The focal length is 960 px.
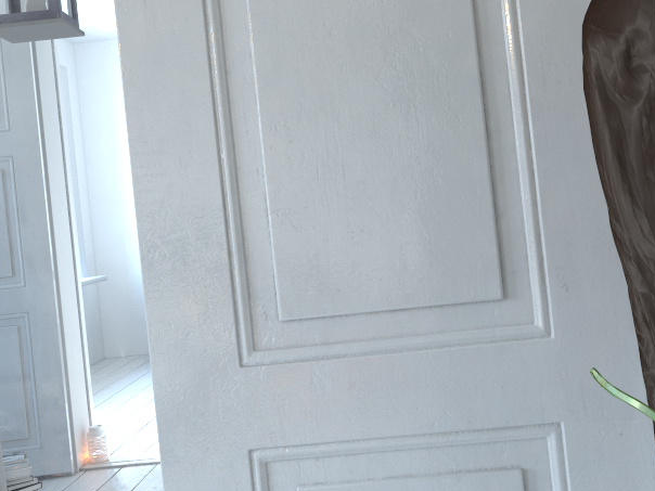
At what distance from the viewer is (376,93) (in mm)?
1282

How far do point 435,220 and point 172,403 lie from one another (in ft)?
1.42

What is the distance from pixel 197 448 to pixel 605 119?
705 millimetres

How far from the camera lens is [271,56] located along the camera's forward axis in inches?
50.8

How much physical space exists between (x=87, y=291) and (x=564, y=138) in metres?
7.47

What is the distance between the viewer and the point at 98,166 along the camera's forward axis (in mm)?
8553

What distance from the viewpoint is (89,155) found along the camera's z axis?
28.1 feet

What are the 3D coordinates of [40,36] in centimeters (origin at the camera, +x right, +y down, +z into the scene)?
(-88, -64, 294)

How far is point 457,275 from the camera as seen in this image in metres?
1.28

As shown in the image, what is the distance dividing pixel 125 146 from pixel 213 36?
7.44 m

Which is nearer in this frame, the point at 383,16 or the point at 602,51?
the point at 602,51

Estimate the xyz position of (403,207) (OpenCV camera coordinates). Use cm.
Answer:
(10, -5, 128)

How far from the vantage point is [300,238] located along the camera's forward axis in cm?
130

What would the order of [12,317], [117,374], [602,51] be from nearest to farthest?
[602,51] → [12,317] → [117,374]

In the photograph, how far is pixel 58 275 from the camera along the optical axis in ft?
14.8

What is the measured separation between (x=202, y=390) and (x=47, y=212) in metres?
3.34

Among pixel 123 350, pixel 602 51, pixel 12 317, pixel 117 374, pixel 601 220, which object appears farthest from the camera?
pixel 123 350

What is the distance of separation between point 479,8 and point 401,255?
35 cm

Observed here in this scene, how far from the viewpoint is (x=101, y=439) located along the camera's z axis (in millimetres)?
4642

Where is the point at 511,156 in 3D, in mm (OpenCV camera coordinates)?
(246, -119, 1279)

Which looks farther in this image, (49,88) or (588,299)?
(49,88)

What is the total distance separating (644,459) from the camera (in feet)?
4.18
